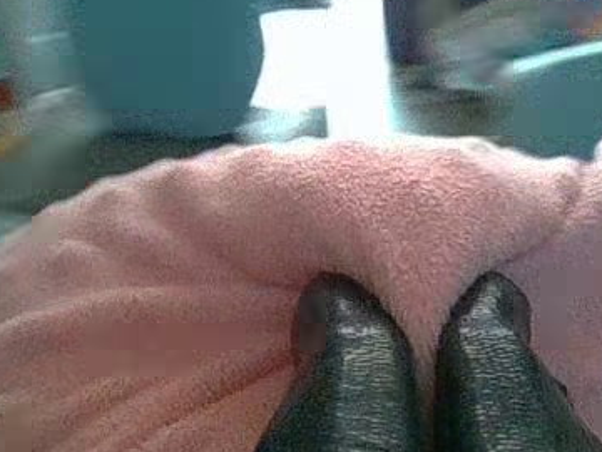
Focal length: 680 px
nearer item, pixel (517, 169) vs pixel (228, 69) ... pixel (517, 169)
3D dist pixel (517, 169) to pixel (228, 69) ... 32 inches
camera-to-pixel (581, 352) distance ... 4 inches
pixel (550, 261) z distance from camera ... 4 inches
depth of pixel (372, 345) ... 3 inches
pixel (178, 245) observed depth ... 5 inches
